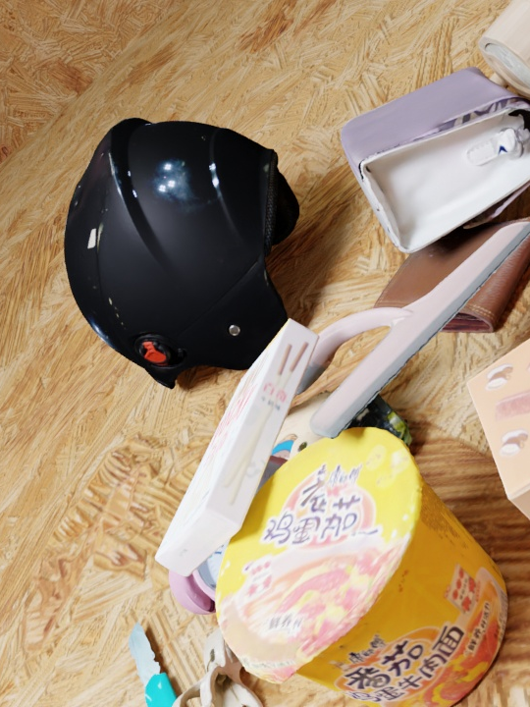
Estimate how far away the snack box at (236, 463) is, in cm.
57.0
